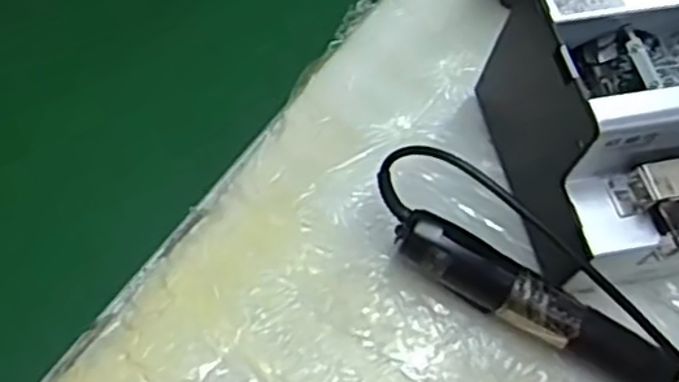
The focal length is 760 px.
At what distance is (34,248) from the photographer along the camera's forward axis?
2.540ft

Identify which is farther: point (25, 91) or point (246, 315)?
point (25, 91)

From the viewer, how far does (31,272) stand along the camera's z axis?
77.3cm

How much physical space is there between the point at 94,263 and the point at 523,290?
465mm

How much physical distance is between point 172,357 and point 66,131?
354 mm

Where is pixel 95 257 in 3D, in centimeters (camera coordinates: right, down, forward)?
(-25.9, 7.1, 78.8)

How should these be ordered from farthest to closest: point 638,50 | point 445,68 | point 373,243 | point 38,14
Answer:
point 38,14
point 445,68
point 373,243
point 638,50

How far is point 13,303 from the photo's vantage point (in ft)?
2.52

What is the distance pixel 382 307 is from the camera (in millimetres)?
551

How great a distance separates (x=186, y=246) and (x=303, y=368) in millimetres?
124

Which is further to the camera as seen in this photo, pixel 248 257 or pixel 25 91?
pixel 25 91

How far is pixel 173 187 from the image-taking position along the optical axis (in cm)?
79.1

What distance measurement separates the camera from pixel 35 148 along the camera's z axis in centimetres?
76.8

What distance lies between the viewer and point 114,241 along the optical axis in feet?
2.60

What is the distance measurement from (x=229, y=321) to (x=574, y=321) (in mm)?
232

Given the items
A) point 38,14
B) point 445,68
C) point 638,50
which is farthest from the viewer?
point 38,14

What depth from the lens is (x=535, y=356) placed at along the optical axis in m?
0.55

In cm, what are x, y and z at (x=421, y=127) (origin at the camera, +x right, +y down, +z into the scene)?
(6.6, -5.2, 62.6)

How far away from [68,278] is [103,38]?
256 millimetres

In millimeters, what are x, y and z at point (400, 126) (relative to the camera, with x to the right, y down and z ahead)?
(49, -53, 624)

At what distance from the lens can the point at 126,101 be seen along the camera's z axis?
77.5cm

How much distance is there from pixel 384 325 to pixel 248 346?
0.10 metres

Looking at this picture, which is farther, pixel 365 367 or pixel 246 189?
pixel 246 189
